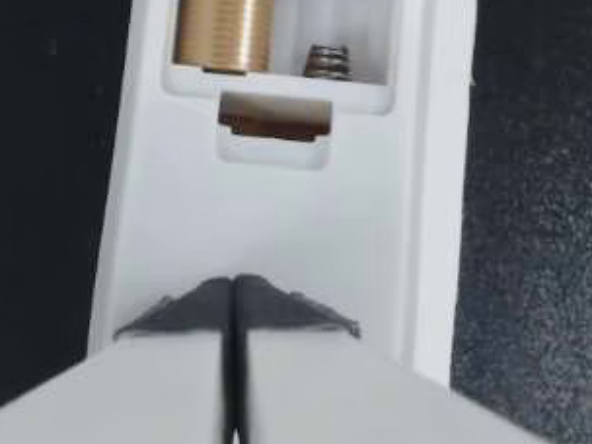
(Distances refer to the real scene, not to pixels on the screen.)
**Question:** Give an estimate of the distance between pixel <349, 86> and pixel <127, 250>. Round it.
**Answer:** 4 centimetres

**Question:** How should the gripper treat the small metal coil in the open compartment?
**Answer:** It should avoid pulling or bending the coil, since it could deform or come loose.

**Question:** Estimate the real-world distance between pixel <92, 115> and the spring located at <324, 59>. Round it.
**Answer:** 4 centimetres

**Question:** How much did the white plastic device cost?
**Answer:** The photo can't show what the white device cost.

**Question:** Figure out whether pixel <137, 295> or the spring located at <324, 59> is nearer the camera.
**Answer:** Pixel <137, 295>

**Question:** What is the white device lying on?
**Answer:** The white device is lying on a dark, speckled surface.

**Question:** Does pixel <92, 115> appear deeper in the image than pixel <119, 230>? Answer yes or no.
**Answer:** Yes

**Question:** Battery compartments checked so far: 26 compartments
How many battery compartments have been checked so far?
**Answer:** 26 compartments

